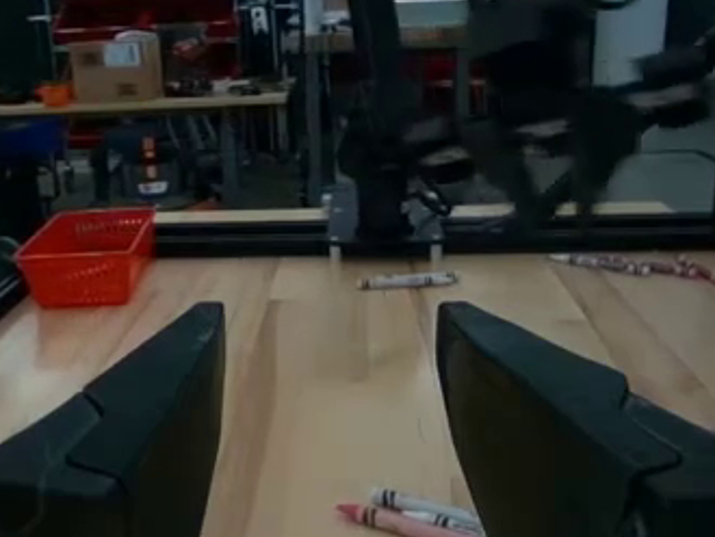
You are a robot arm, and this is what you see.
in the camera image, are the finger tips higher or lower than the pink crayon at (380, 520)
higher
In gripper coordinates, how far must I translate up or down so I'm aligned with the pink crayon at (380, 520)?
down 22.2 centimeters
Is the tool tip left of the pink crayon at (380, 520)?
yes
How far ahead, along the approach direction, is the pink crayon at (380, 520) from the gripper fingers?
19.6 centimeters
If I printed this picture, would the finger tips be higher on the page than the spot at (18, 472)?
yes
